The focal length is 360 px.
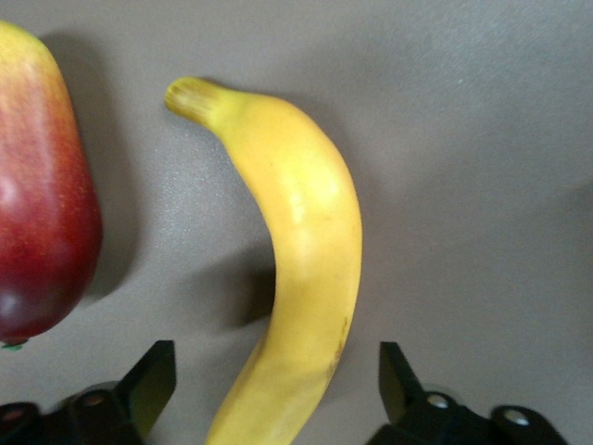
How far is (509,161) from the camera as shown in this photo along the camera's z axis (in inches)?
6.33

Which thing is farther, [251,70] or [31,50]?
[251,70]

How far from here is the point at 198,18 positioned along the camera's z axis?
15.1 centimetres

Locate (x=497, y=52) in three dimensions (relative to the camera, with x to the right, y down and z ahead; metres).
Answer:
(0.084, -0.074, 0.151)

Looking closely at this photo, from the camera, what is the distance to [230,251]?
0.173 m

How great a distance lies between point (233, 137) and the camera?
0.137 meters

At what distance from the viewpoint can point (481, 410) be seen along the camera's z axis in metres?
0.188

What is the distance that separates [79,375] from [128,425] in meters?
0.131

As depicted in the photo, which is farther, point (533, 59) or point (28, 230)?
point (533, 59)

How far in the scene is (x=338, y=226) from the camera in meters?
0.132

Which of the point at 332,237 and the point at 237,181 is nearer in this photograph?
the point at 332,237

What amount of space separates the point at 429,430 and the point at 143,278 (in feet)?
0.467

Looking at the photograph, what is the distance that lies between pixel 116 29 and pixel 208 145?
0.201 ft

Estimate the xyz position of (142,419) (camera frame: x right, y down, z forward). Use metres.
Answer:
(-0.053, 0.065, 0.120)

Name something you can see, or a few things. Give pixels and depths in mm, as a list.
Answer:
- oblong fruit (42, 185): 126 mm
- banana (306, 241): 133 mm

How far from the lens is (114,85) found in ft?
0.516

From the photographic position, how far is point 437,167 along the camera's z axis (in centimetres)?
16.2

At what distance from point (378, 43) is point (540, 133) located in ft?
0.270
